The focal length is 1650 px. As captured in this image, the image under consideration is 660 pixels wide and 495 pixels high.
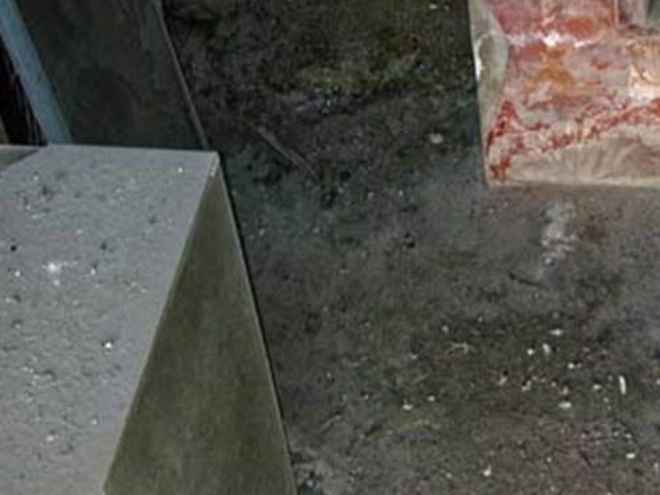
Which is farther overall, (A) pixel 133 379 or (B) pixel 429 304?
(B) pixel 429 304

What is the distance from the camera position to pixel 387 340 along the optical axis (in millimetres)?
5193

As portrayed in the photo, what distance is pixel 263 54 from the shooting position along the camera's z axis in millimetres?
6221

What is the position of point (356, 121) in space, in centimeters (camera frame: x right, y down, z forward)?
(10, -45, 590)

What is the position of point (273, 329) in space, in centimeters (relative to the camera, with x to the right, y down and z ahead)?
(-18, 26, 529)

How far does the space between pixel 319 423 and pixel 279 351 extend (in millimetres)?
321

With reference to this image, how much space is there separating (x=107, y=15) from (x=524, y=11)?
1313mm

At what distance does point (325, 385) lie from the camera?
510 cm

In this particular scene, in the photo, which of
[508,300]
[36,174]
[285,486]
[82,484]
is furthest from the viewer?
[508,300]

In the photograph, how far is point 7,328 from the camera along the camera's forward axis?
3.40 metres

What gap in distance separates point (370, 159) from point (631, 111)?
1.01 m

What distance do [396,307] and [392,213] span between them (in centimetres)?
41

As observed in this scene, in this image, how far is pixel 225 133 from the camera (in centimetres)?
593

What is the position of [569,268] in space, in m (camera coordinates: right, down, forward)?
(0.76, 0.07, 5.25)

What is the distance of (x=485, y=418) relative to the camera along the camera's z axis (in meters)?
4.92

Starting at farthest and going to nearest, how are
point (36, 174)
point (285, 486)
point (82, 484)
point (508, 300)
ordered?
point (508, 300) → point (285, 486) → point (36, 174) → point (82, 484)

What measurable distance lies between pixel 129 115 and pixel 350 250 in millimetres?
859

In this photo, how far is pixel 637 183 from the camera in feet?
17.7

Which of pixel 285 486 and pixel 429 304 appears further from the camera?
pixel 429 304

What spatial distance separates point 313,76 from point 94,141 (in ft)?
4.27

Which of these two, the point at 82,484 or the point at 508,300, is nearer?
the point at 82,484

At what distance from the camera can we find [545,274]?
5.25 m

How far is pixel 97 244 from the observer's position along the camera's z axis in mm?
3497
